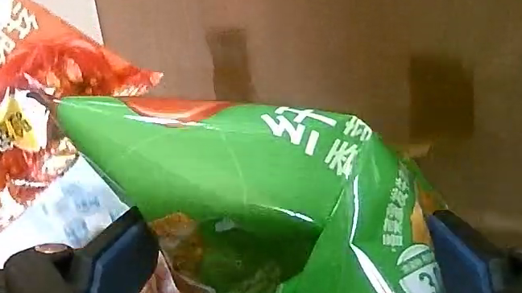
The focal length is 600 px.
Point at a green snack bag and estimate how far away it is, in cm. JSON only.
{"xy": [286, 220], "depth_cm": 11.3}
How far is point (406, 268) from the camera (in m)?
0.11
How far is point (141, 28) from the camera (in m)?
0.34
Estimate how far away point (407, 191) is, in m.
0.12
